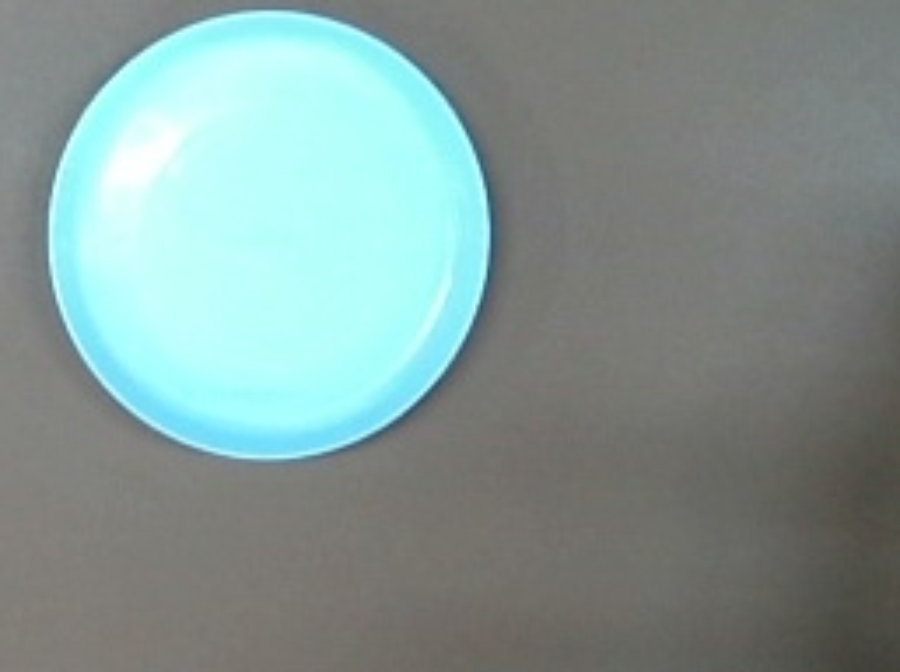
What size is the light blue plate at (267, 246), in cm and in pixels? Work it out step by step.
Physical span ≈ 18.4 cm
Edges: (269, 12), (269, 456)
Apparent span = 456 − 12 = 444 px
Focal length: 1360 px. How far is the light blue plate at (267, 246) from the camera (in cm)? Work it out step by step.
Depth = focal length × physical span ÷ apparent span = 1360 × 18.4 ÷ 444 = 56.4 cm
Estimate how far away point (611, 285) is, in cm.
58.5
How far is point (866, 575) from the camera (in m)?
0.60
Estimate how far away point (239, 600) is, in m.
0.62
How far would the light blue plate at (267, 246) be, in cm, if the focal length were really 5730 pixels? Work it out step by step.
Depth = focal length × physical span ÷ apparent span = 5730 × 18.4 ÷ 444 = 237.5 cm
